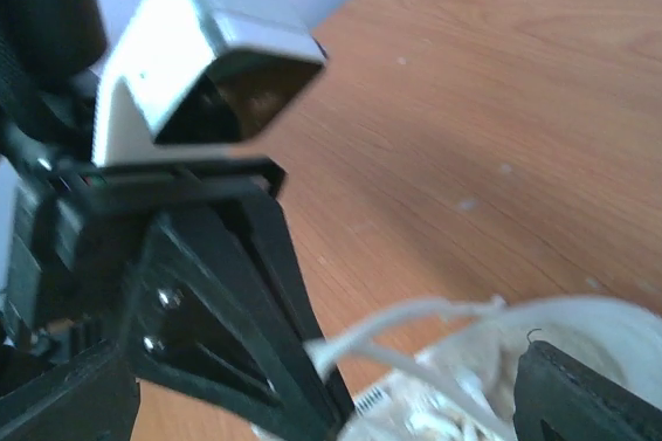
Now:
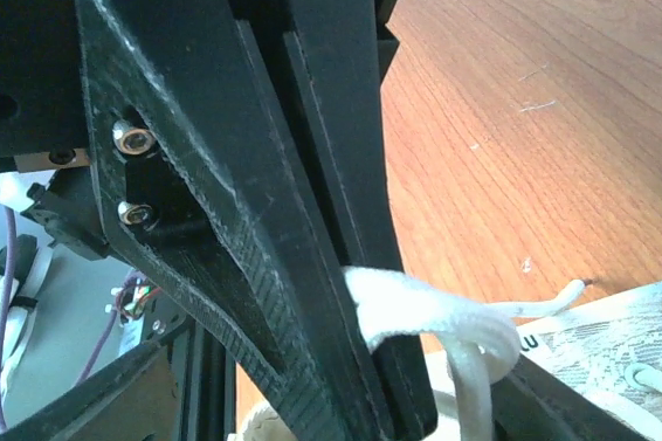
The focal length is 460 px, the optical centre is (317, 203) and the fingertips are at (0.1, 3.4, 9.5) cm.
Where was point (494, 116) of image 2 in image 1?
[333, 237]
